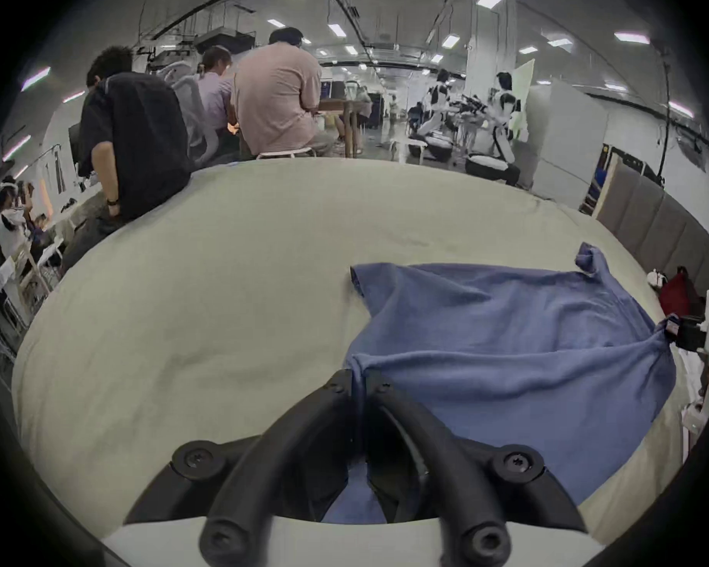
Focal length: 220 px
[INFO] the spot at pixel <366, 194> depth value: 44cm
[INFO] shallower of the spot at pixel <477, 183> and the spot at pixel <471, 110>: The spot at pixel <477, 183>
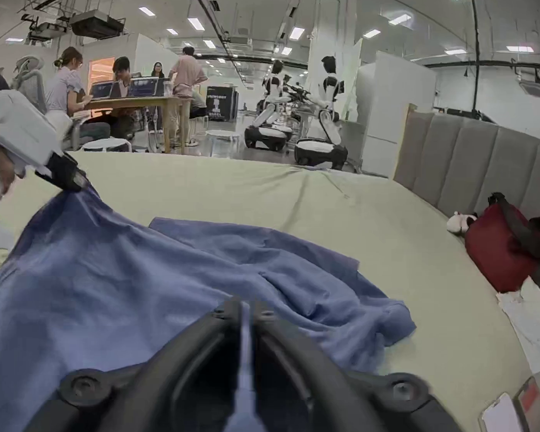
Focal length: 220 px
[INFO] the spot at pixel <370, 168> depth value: 287cm
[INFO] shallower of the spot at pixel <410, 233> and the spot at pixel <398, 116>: The spot at pixel <410, 233>
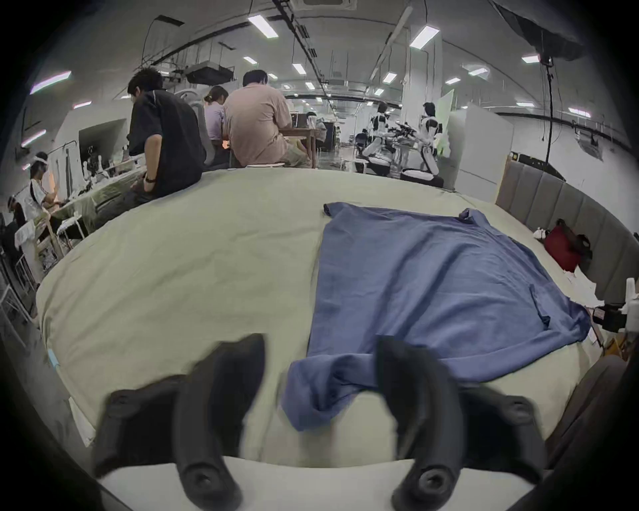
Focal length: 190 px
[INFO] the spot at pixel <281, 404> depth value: 12cm
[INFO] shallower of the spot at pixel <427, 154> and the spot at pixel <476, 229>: The spot at pixel <476, 229>
